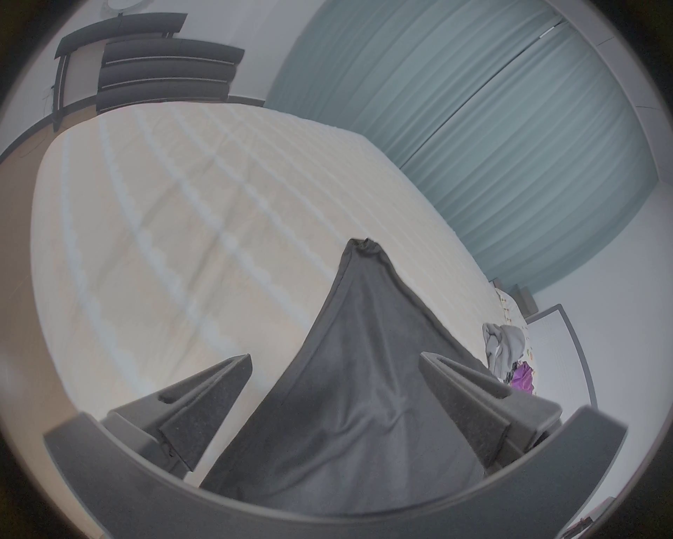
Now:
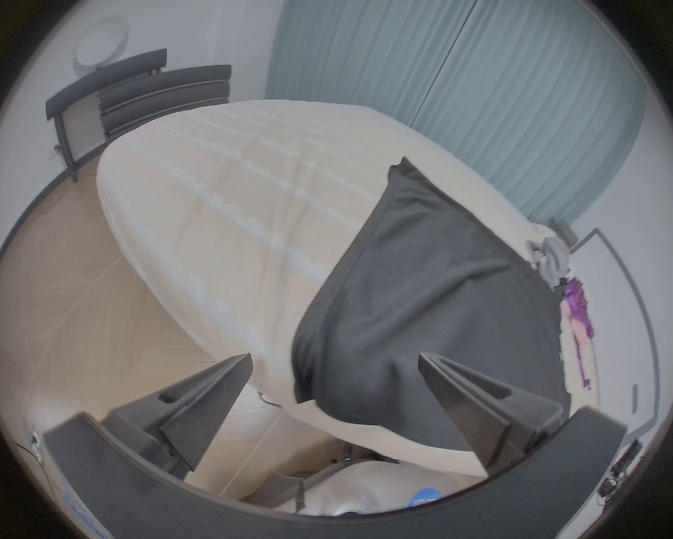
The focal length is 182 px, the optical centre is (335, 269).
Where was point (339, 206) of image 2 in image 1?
[241, 333]
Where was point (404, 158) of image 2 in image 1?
[368, 239]
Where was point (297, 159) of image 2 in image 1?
[216, 229]
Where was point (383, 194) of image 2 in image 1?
[318, 300]
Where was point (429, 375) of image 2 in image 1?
on the gripper
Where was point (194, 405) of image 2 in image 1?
on the gripper
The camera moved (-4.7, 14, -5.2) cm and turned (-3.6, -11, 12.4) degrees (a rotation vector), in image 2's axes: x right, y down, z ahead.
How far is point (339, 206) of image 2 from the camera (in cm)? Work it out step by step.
Same point in image 1: (241, 333)
Lens distortion: too large to triangulate
Depth by eye ≈ 21.8 cm
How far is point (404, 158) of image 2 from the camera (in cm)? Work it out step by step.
Same point in image 1: (368, 239)
Lens distortion: too large to triangulate
Depth by eye ≈ 31.9 cm
